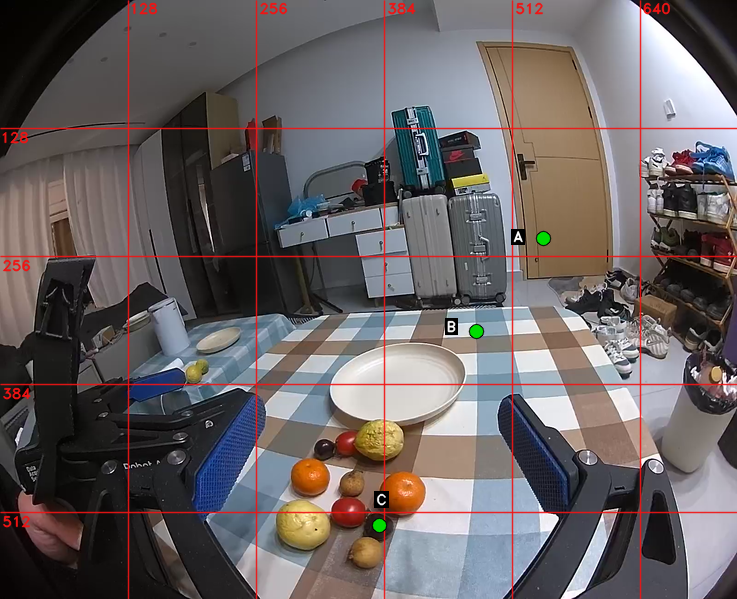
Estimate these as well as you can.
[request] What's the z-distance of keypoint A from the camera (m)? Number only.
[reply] 2.07
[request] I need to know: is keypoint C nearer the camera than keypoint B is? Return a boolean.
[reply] True
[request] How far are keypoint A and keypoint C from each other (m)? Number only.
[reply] 2.49
